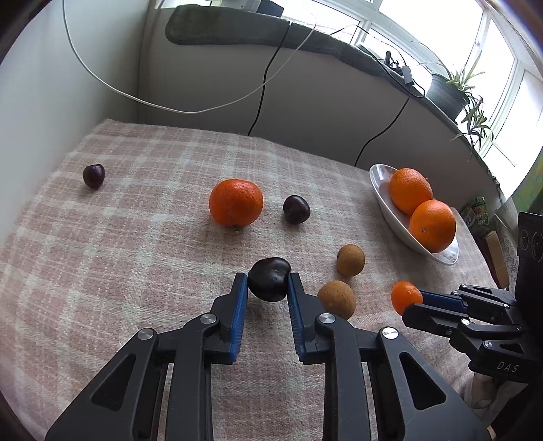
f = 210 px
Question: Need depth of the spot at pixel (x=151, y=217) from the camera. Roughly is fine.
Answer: 15 cm.

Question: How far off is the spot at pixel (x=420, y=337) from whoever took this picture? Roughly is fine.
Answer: 14 cm.

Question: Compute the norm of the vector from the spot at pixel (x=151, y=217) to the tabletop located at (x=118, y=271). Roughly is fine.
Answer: 5 cm.

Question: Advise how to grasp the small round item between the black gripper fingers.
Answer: Close gently and avoid squeezing hard.

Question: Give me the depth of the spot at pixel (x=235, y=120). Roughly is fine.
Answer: 36 cm.

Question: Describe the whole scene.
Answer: Several small round objects in orange, brown and dark purple are spread over a table with a checked covering, and a white dish holds two orange ones. Black gripper fingers reach in from the bottom toward a dark round item, while another black gripper at the right is by a small orange object. Behind the table are a grey wall or panel, hanging cables, windows and a potted plant.

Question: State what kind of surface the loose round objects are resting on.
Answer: They are resting on a table with a light, checked or woven-looking covering.

